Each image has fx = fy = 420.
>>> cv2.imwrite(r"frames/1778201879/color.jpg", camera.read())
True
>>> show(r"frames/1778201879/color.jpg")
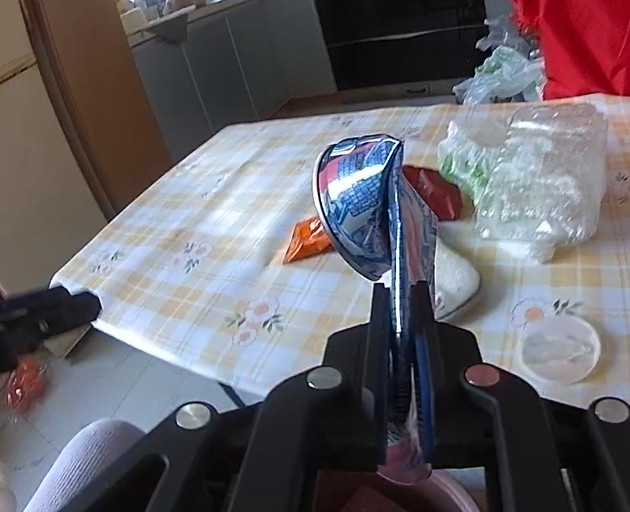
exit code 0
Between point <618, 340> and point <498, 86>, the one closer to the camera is point <618, 340>.
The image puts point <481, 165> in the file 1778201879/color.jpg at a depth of 40 centimetres.
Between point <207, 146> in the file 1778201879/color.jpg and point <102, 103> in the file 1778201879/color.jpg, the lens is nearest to point <207, 146> in the file 1778201879/color.jpg.
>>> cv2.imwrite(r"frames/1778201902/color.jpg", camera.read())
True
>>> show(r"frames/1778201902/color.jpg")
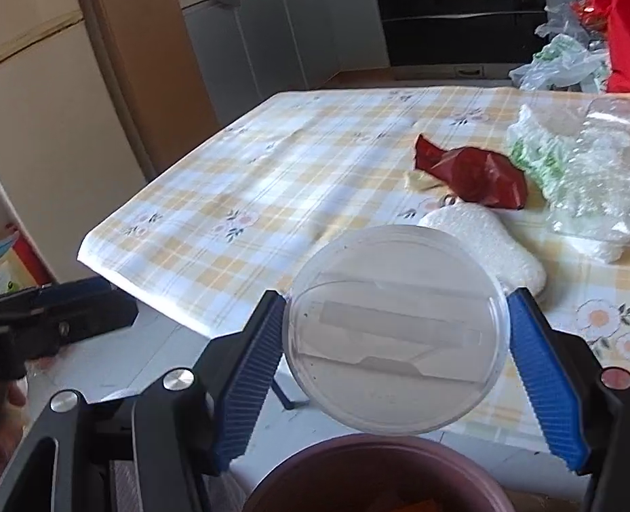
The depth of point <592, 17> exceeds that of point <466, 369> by 92 centimetres.
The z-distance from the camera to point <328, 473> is 40 centimetres.
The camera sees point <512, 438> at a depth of 24 centimetres.
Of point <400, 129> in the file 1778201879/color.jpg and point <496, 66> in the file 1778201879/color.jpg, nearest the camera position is point <400, 129> in the file 1778201879/color.jpg.
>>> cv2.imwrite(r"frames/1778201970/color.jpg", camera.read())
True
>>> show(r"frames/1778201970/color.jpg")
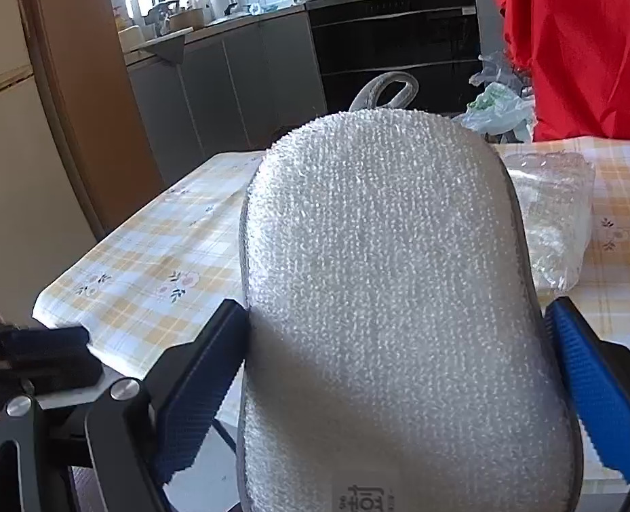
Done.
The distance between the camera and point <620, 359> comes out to 7 centimetres.
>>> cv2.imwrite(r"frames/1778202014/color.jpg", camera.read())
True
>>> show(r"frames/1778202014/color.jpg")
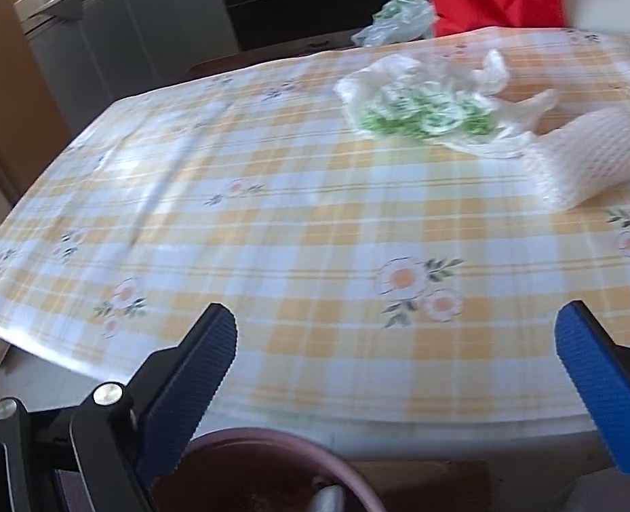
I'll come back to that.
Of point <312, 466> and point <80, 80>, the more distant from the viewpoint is point <80, 80>.
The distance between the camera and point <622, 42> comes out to 45 centimetres.
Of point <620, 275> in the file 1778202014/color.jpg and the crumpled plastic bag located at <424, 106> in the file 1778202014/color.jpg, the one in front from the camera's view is point <620, 275> in the file 1778202014/color.jpg.
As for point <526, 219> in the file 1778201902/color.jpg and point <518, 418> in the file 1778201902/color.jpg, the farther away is point <526, 219> in the file 1778201902/color.jpg.
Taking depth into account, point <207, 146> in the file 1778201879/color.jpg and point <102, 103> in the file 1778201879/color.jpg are 64 centimetres apart.
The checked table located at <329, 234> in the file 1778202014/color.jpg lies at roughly 36 centimetres from the camera.
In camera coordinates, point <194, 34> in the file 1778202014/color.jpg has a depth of 207 centimetres.
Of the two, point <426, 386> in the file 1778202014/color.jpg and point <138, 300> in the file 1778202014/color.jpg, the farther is point <138, 300> in the file 1778202014/color.jpg.
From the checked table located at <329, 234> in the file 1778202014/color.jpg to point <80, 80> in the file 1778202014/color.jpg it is 162 centimetres.
